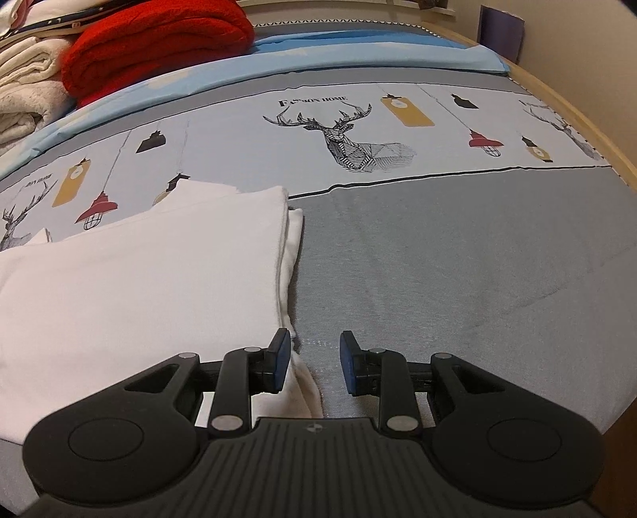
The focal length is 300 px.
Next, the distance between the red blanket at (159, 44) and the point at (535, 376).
96.5 centimeters

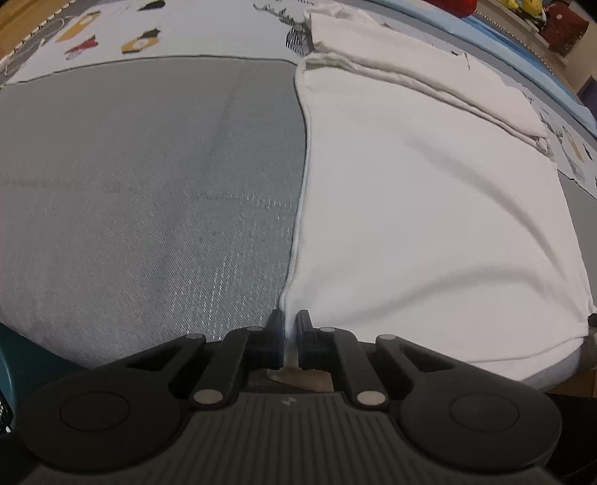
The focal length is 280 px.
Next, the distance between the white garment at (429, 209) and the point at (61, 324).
30.7 centimeters

